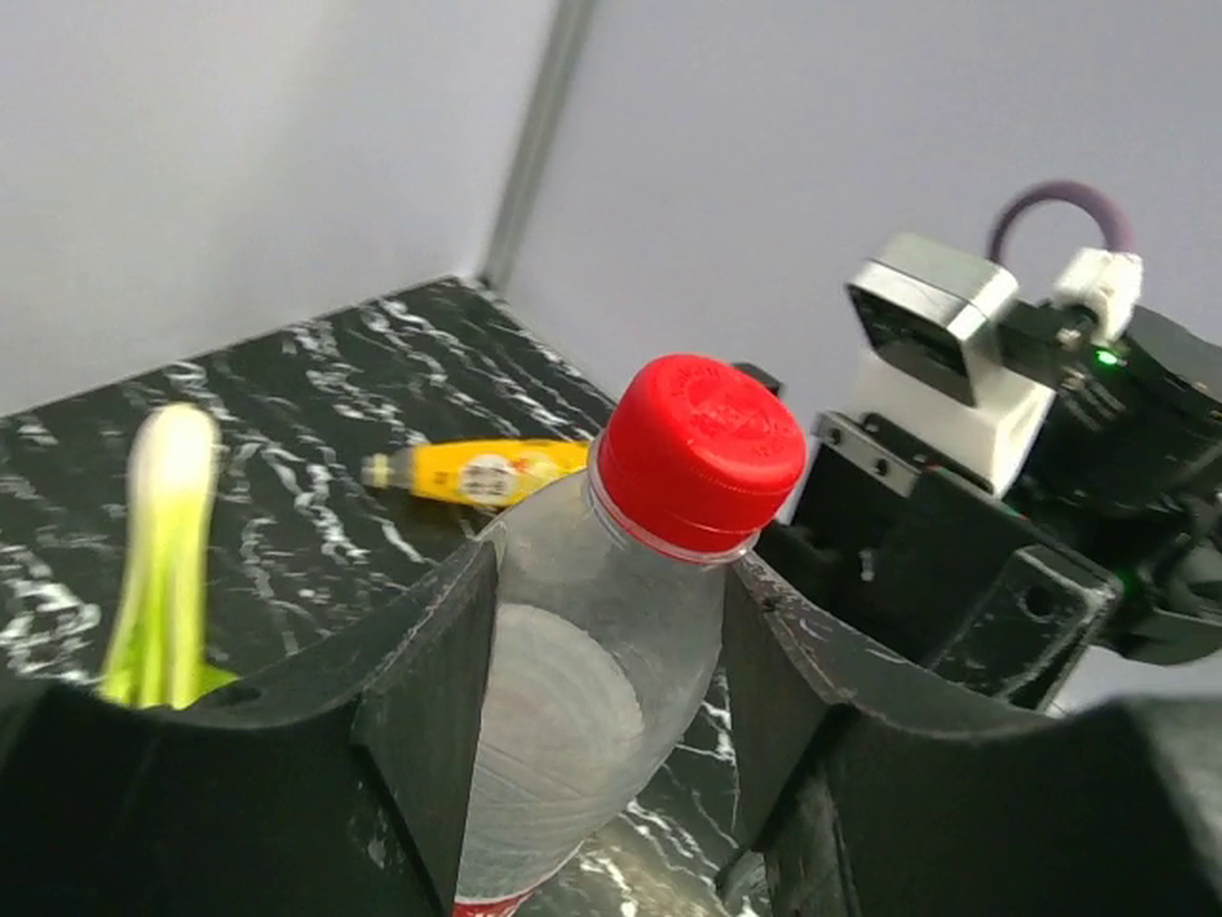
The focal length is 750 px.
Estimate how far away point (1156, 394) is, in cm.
23.4
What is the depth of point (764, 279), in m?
0.824
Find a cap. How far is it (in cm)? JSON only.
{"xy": [701, 451], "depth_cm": 11.3}
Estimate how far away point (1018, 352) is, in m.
0.204
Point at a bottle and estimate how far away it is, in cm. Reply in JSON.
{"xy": [571, 726], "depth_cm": 14.3}
